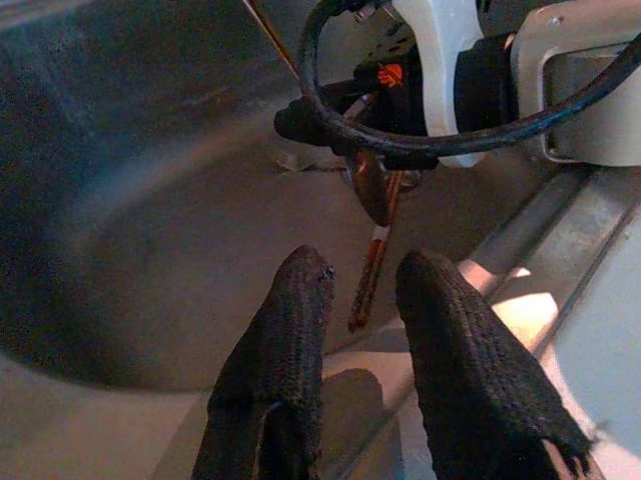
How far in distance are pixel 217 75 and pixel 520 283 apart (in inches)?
15.51

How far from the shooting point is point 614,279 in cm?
13.0

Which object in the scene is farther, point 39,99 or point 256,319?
point 39,99

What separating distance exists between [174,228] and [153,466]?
0.31 metres

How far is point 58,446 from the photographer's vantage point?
9.9 cm

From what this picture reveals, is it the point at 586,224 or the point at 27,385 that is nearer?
the point at 27,385

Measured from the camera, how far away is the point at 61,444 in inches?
3.91

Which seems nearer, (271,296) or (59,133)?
(271,296)

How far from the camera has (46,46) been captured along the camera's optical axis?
303 mm

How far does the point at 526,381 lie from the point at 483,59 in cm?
13.5

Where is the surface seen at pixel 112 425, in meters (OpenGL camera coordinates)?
(-0.054, -0.046, -0.102)

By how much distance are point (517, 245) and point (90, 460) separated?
139 mm

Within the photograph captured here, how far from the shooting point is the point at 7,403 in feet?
0.35

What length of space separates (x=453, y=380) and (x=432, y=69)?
0.13 metres

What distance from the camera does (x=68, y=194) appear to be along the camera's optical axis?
350 mm

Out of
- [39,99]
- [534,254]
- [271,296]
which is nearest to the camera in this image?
[271,296]

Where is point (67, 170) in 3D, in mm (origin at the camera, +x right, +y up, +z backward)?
(-222, 62, -345)

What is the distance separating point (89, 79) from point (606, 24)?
0.36 m

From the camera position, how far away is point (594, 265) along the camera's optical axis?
132 millimetres

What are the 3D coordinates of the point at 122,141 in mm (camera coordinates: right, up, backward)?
(-192, 96, -381)

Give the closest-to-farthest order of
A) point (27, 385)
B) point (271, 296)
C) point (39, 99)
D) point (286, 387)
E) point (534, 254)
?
point (286, 387) → point (271, 296) → point (27, 385) → point (534, 254) → point (39, 99)

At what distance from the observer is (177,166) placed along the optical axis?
42.7 centimetres

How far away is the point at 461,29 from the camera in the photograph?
155mm
